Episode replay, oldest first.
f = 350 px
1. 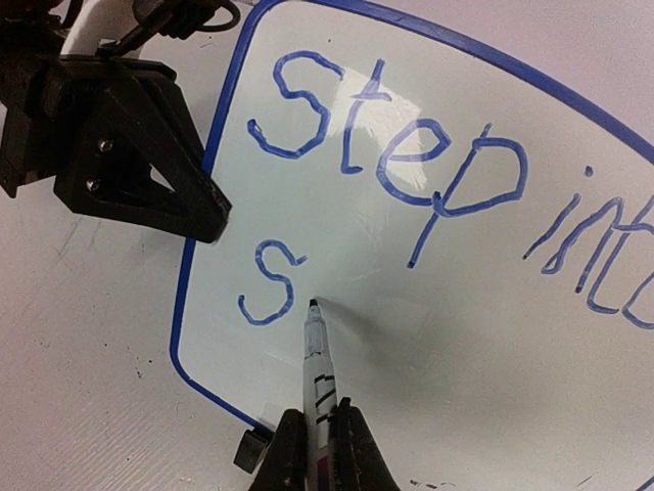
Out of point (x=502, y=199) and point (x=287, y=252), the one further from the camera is point (x=287, y=252).
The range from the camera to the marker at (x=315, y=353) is 11 centimeters.
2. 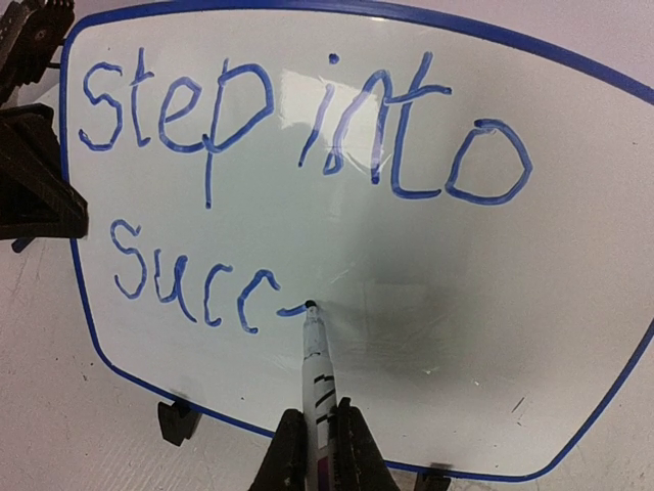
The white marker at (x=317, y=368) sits 10 centimeters from the camera.
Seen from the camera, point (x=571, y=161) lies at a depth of 9 centimeters.
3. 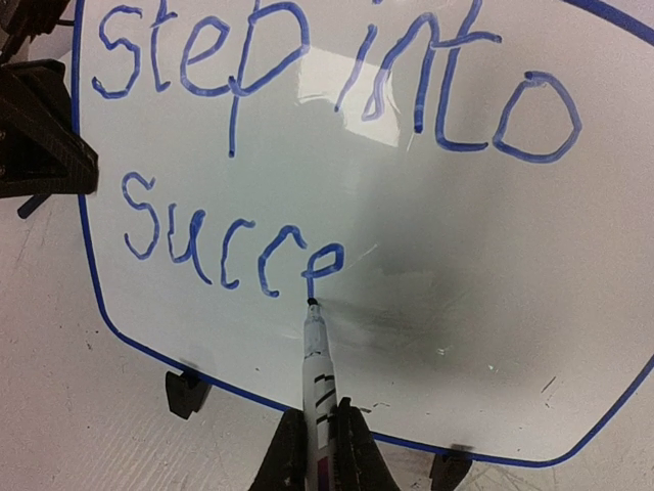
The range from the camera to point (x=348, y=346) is 14 centimeters.
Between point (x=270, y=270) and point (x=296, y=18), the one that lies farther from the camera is point (x=270, y=270).
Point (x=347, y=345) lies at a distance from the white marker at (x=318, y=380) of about 5 centimeters.
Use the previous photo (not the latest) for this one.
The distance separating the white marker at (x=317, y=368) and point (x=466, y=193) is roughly 7 centimeters.
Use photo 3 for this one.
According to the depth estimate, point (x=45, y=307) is 23 centimeters from the camera.
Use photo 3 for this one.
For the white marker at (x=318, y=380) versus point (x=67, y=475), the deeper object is point (x=67, y=475).
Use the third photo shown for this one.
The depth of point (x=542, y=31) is 8 centimeters.
